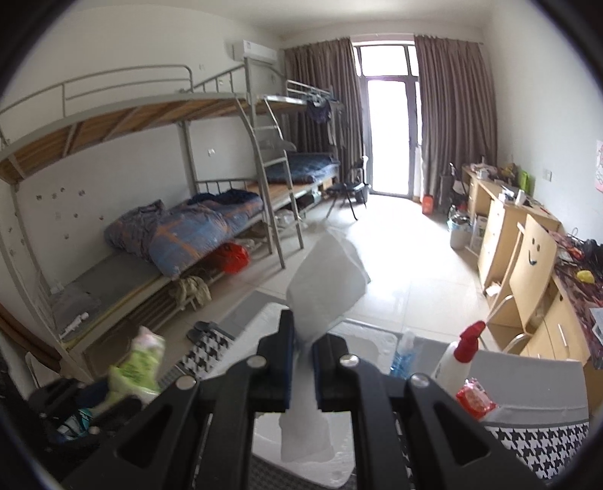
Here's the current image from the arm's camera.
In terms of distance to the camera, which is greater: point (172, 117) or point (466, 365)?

I think point (172, 117).

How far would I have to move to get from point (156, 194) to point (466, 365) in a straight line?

Around 254 centimeters, point to point.

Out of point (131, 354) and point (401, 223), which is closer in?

Point (131, 354), by the look of it.

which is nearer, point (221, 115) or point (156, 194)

Point (156, 194), by the look of it.

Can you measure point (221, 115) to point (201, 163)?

~62 centimeters

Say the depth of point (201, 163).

Its depth is about 241 centimeters.

